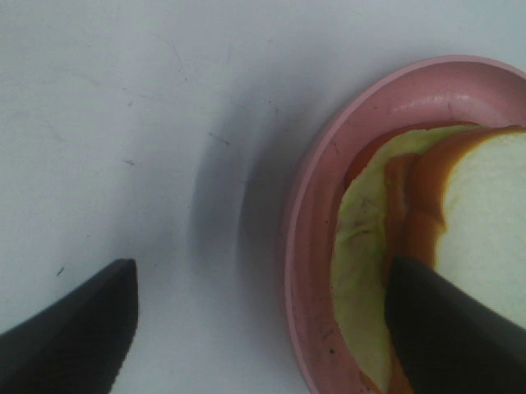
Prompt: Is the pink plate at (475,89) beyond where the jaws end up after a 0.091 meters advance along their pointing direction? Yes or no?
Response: Yes.

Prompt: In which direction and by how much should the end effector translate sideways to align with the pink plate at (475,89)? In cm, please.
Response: Right: 11.9 centimeters.

